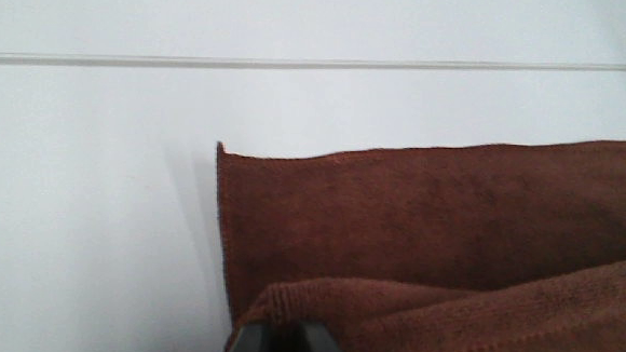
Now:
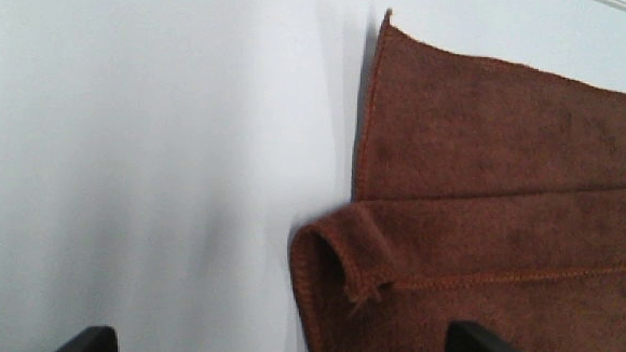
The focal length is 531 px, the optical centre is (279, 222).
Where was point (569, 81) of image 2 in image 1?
[428, 150]
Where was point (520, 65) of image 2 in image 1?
[373, 149]
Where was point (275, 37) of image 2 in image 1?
[128, 191]
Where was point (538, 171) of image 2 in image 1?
[416, 241]
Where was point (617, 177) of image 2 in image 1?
[505, 225]
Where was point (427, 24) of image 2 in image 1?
[278, 138]
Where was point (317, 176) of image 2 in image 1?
[189, 307]
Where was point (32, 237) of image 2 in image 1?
out of view
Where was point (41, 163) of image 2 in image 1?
out of view
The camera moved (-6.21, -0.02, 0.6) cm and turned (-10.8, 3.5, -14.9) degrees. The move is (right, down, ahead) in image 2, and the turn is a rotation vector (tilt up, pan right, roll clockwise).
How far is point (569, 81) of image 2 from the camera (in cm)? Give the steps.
Same point in image 1: (428, 150)
Lens distortion: small
Without the rotation = (428, 150) rotated by (10.8, -3.5, 14.9) degrees = (425, 86)
Disparity in x = 425 - 569 = -144 px
Pixels from centre = 425 - 279 = 146 px
Depth = (focal length · move right - pixels from centre · move ahead) / disparity = (531 · (-6.21) - 146 · 0.6) / (-144) = (-3297.51 - 87.6) / (-144) = -3385.11 / (-144) = 23.5 cm
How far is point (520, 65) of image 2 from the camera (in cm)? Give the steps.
Same point in image 1: (373, 149)
Lens distortion: small
Without the rotation = (373, 149) rotated by (10.8, -3.5, 14.9) degrees = (372, 69)
Disparity in x = 372 - 520 = -148 px
Pixels from centre = 372 - 279 = 93 px
Depth = (focal length · move right - pixels from centre · move ahead) / disparity = (531 · (-6.21) - 93 · 0.6) / (-148) = (-3297.51 - 55.8) / (-148) = -3353.31 / (-148) = 22.7 cm
